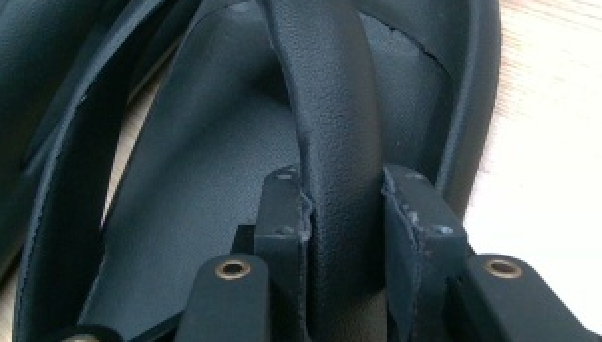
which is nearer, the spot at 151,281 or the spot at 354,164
the spot at 354,164
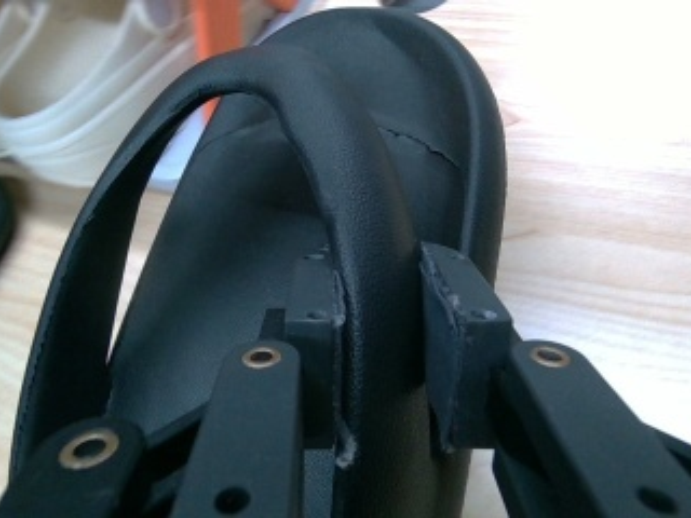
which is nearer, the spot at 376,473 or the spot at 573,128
the spot at 376,473
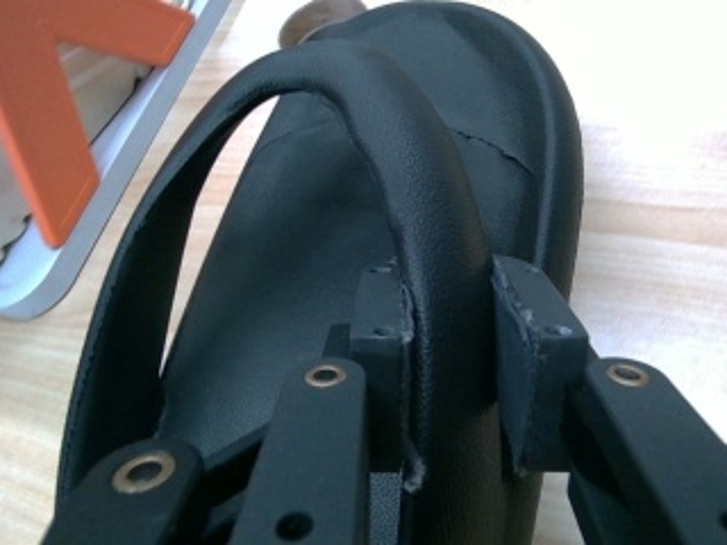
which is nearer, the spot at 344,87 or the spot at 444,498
the spot at 444,498
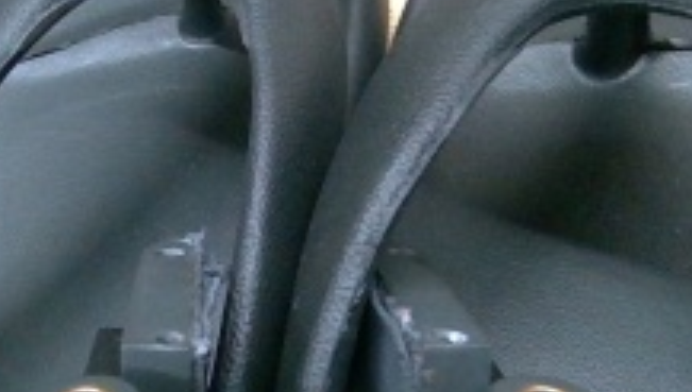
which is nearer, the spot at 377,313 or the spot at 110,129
the spot at 377,313
